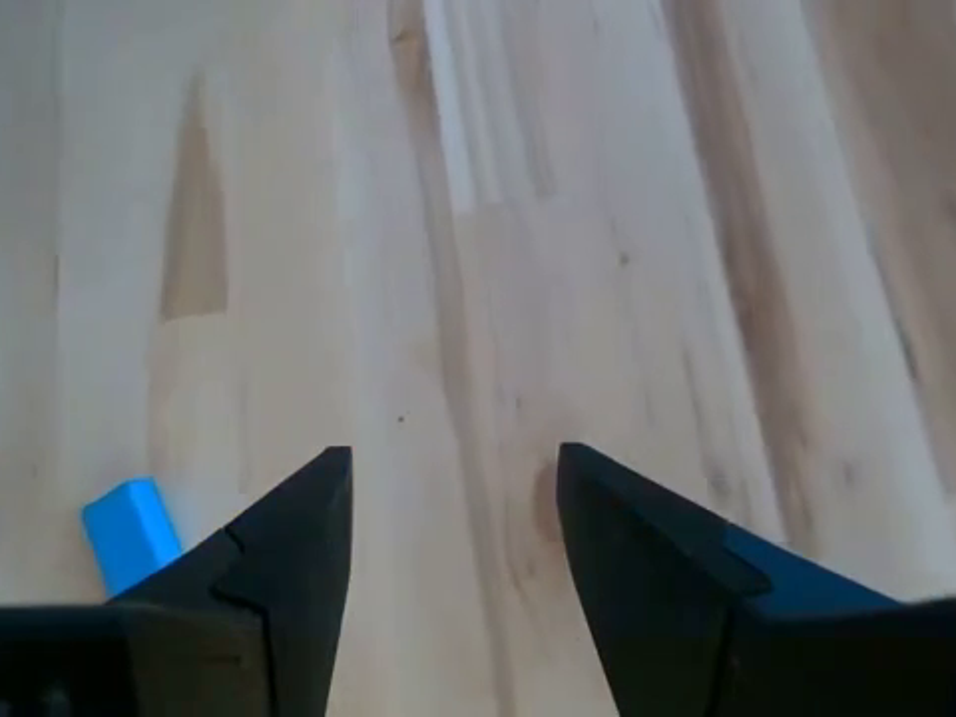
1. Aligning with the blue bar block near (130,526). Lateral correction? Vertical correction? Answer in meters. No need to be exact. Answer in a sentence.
That's 0.11 m left and 0.08 m down.
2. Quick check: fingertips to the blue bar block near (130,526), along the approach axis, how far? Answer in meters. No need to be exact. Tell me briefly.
Estimated 0.10 m.
